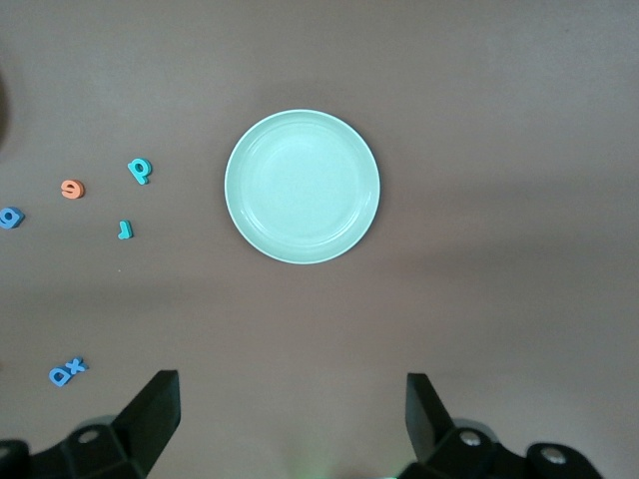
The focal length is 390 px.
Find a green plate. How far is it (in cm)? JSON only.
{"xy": [303, 187], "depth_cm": 51.3}
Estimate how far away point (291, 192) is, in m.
0.515
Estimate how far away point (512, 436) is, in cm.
62.6
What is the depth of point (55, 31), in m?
0.470
